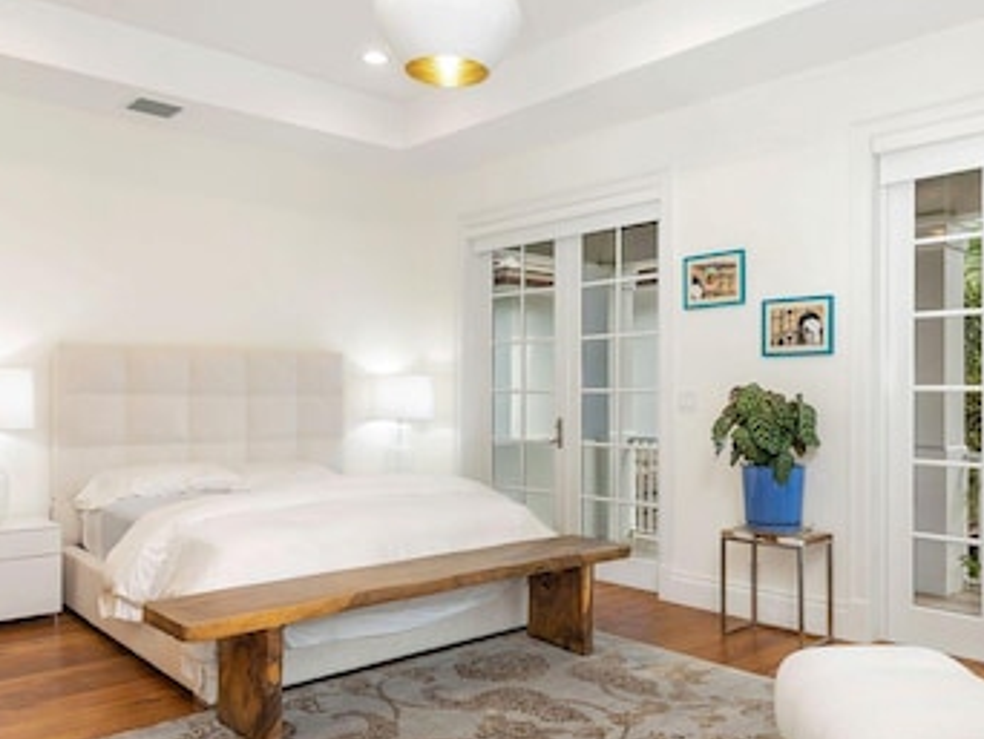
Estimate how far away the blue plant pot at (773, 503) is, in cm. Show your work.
Edge pixels: (769, 466), (769, 533)
Physical size ≈ 29.9 cm
Size in the image = 533 - 466 = 67 px
Focal length ≈ 880 px
Distance = focal length · physical size / size in the image = 880 · 29.9 / 67 = 392.7 cm
